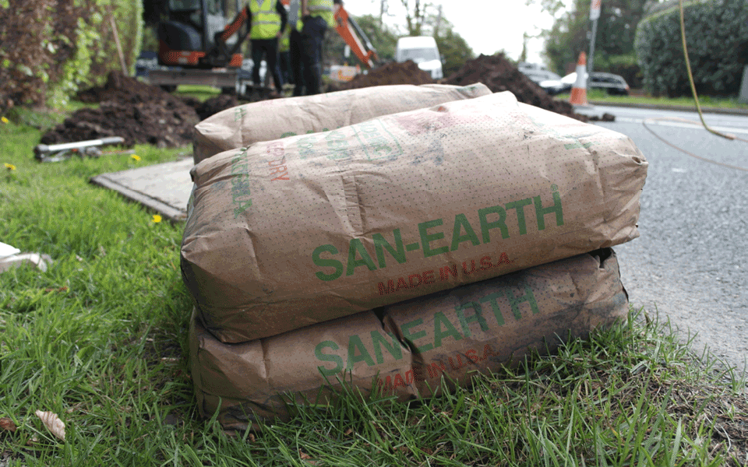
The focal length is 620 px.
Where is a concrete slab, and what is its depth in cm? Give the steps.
Position in the image: (154, 186)
Edge pixels: (91, 178), (191, 191)
Span in the image = √((191 − 91)² + (191 − 178)²) = 101 px
True span ≈ 35.0 cm
Distance from the camera = focal length × true span / span in the image = 620 × 35.0 / 101 = 214.9 cm
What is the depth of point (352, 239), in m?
1.17
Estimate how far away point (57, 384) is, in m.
1.26
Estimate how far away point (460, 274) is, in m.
1.22
